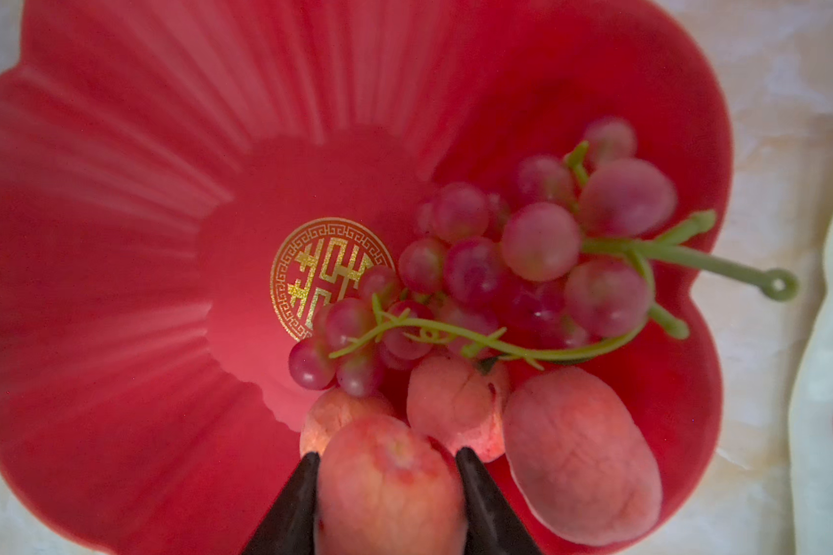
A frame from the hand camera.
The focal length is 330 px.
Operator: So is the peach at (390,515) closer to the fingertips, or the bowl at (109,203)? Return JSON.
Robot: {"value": "peach"}
